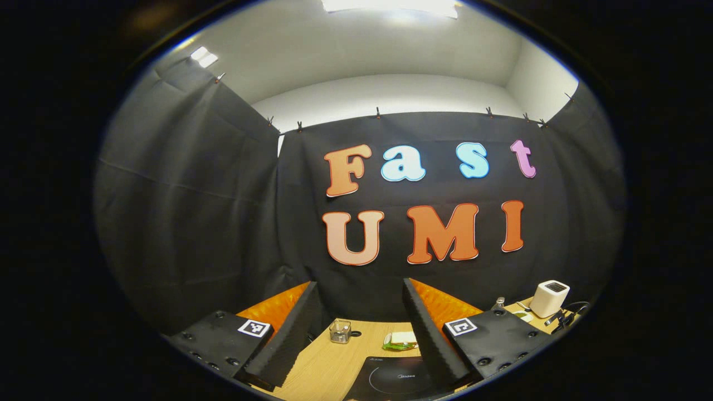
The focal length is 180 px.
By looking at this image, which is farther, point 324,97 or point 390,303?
point 324,97

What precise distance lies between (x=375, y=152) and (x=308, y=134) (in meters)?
0.49

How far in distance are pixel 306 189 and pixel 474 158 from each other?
92.5cm

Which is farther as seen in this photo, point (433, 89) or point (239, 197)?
point (433, 89)

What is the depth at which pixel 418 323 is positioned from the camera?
0.270 ft

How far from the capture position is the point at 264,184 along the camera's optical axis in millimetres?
912

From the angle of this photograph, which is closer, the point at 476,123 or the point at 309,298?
the point at 309,298

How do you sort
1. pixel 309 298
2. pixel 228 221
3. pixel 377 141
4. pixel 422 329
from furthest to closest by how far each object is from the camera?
1. pixel 377 141
2. pixel 228 221
3. pixel 309 298
4. pixel 422 329

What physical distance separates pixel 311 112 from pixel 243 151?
1552 mm

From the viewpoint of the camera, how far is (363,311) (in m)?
0.76

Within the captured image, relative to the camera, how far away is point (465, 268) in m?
0.64

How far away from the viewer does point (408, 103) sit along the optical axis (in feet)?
5.43

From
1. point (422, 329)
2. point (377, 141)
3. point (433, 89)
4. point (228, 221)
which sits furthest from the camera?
point (433, 89)

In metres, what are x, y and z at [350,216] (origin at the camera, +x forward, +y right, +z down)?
(0.865, -0.027, 0.087)

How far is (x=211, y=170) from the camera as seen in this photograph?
0.56 metres

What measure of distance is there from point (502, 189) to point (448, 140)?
1.319ft

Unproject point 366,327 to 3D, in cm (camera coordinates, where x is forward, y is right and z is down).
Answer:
(65.6, 5.4, 69.6)

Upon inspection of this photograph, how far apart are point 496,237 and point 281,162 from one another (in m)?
1.30

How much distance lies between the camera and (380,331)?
60.8 centimetres

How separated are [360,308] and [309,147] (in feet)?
3.55

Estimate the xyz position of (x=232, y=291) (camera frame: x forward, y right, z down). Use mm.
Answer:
(512, -512, 425)

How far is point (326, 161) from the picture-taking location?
37.98 inches

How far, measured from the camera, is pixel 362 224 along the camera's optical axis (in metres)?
0.84
